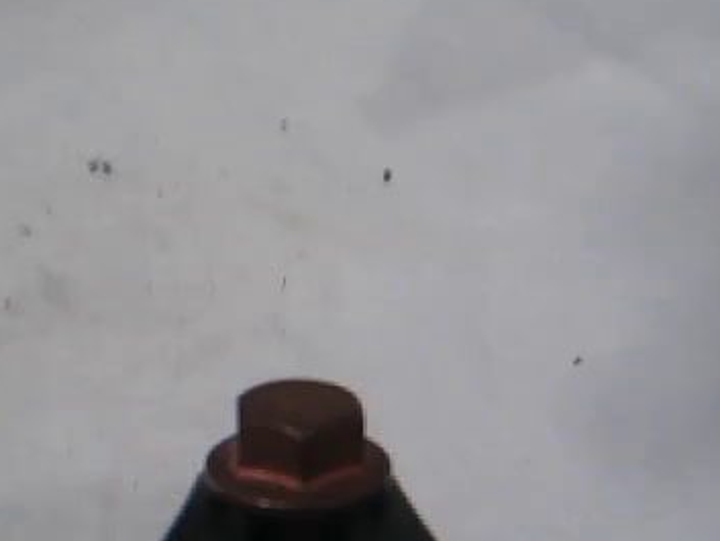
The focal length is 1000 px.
If I'm looking through this camera, how far away is the point at column 233, row 258? Tell me briefly.
The camera sees the point at column 233, row 258 at a depth of 344 mm.
If I'm looking through this camera, how far away is the bolt at column 296, row 441? Tell me briefly.
The camera sees the bolt at column 296, row 441 at a depth of 101 mm.
If I'm looking through this camera, how far away is the point at column 141, row 205? Tell me briefly.
The camera sees the point at column 141, row 205 at a depth of 354 mm.
